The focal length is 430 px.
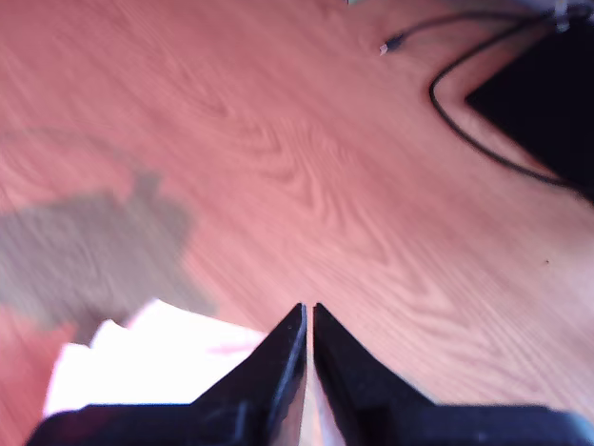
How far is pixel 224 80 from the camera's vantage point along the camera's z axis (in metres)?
0.400

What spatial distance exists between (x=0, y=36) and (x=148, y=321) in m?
0.337

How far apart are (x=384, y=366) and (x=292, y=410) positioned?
0.023 metres

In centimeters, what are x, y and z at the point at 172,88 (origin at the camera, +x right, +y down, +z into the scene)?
(-11.3, -12.2, 39.6)

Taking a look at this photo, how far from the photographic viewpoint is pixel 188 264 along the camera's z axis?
321mm

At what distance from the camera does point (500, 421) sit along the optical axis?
0.176 ft

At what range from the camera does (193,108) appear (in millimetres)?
386

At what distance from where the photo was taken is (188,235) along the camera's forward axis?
13.05 inches

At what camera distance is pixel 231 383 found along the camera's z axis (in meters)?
0.084

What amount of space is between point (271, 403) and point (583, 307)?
1.026 feet

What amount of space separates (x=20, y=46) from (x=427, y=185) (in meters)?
0.402

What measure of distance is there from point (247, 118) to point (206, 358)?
207mm

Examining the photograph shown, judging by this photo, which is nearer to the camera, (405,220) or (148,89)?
(405,220)

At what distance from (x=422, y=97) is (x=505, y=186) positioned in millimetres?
109

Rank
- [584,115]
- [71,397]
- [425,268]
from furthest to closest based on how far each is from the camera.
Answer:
[584,115] → [425,268] → [71,397]

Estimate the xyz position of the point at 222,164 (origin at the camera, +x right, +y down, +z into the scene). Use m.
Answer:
(-0.062, -0.049, 0.360)

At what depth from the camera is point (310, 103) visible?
389 millimetres

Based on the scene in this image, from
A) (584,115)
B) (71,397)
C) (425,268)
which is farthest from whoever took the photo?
(584,115)

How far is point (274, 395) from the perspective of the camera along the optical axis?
0.262ft

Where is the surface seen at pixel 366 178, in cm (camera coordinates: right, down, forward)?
(5.8, -3.7, 35.5)

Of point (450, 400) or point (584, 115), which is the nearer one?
point (450, 400)

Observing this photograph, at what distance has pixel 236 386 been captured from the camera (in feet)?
0.272

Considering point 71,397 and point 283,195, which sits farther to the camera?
point 283,195
